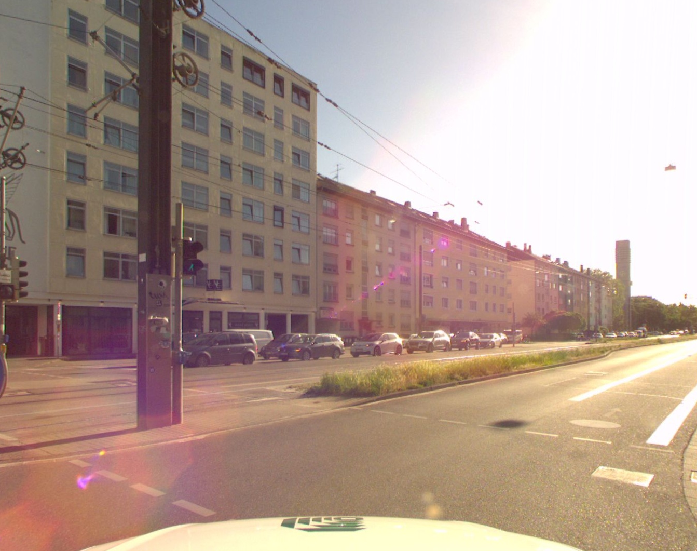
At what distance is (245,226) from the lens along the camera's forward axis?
4029cm

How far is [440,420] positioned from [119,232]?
1161 inches

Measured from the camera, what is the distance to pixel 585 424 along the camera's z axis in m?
8.20

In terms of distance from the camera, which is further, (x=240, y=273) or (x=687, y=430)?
(x=240, y=273)

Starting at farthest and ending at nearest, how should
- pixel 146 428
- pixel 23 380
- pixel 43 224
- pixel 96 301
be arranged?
pixel 96 301 > pixel 43 224 > pixel 23 380 > pixel 146 428

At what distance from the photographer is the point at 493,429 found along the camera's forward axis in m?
7.61

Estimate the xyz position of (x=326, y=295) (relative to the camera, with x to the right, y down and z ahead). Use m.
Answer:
(-2.29, 1.95, 48.95)

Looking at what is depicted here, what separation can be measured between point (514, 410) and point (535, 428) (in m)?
1.72

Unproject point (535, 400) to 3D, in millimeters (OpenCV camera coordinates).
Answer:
(3996, 2660, 10914)

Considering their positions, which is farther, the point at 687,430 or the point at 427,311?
the point at 427,311

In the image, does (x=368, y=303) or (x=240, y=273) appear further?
(x=368, y=303)

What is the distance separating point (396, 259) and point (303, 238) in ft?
54.6

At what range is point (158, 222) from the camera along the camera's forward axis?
25.1 feet

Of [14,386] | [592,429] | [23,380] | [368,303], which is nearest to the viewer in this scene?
[592,429]

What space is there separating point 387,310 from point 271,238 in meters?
19.5

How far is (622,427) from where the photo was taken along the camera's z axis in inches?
313

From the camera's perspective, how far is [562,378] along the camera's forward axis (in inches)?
625

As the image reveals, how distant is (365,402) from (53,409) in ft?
19.5

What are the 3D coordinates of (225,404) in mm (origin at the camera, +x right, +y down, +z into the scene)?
(-2433, 2496, 9554)

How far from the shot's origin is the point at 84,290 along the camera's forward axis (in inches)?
1159

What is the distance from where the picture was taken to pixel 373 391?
1083 cm

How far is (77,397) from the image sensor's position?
33.9ft

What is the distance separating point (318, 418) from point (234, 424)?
1.38m
